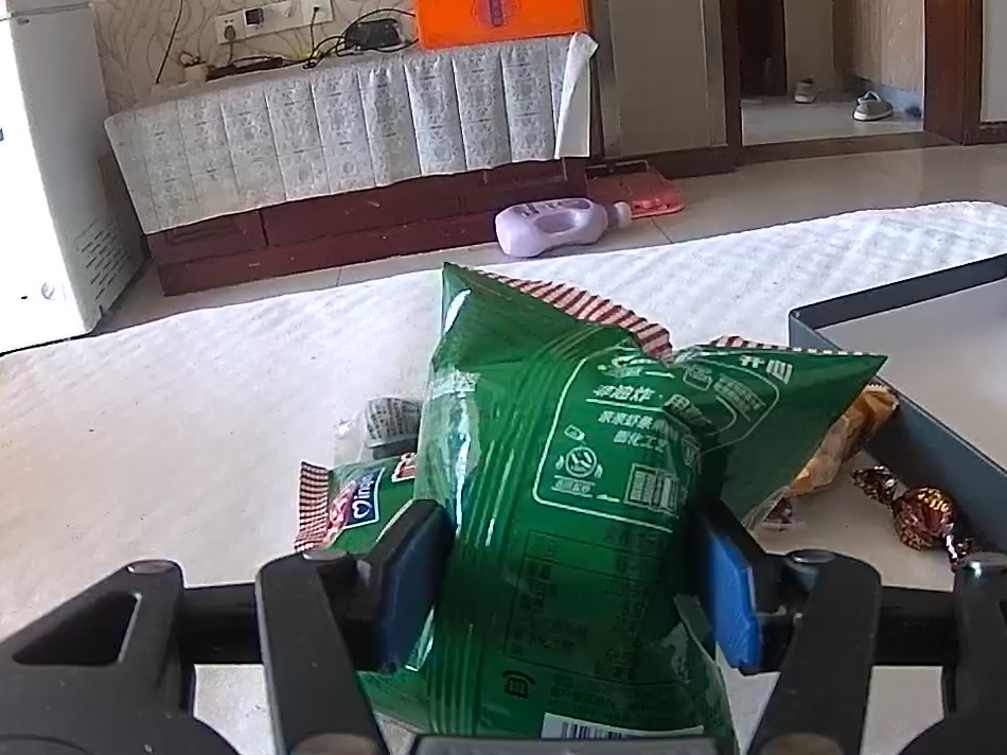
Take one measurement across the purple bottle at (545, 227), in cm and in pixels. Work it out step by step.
True span ≈ 35.4 cm
Endpoints: (496, 236), (631, 213)
Span in the image = sqrt((631 - 496)^2 + (236 - 213)^2) = 137 px
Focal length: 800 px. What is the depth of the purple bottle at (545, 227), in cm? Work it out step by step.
Distance from the camera = focal length * true span / span in the image = 800 * 35.4 / 137 = 206.7 cm
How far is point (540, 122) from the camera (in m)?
1.913
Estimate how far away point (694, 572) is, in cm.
13.9
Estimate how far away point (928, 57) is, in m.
2.728
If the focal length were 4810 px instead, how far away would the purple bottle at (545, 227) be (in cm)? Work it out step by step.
Distance from the camera = focal length * true span / span in the image = 4810 * 35.4 / 137 = 1242.9 cm
